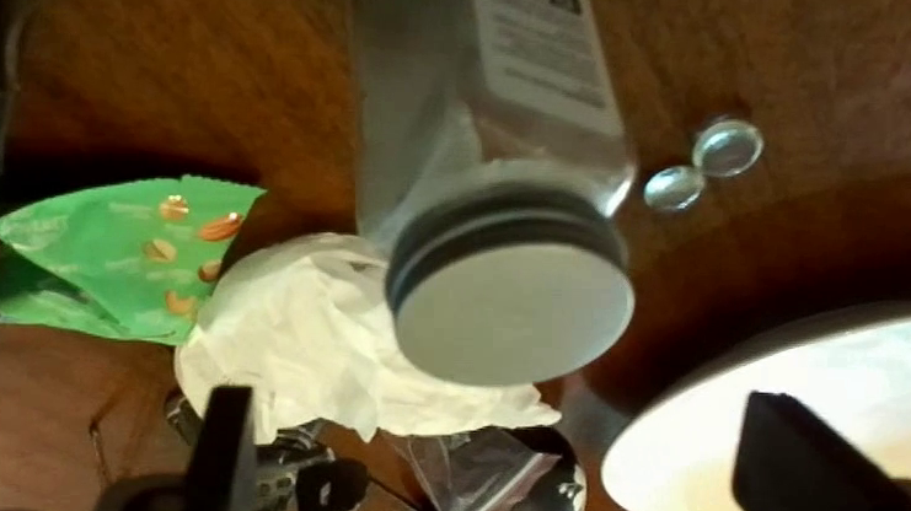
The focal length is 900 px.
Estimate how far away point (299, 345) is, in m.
0.33
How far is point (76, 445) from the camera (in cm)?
45.1
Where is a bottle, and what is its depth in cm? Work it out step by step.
Position in the image: (427, 123)
Edges: (360, 135), (624, 125)
Size in pixels = √((624 − 360)² + (135 − 125)²) = 264 px
Physical size ≈ 5.2 cm
Depth = focal length × physical size / size in pixels = 900 × 5.2 / 264 = 17.7 cm
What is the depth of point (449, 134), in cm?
15.8
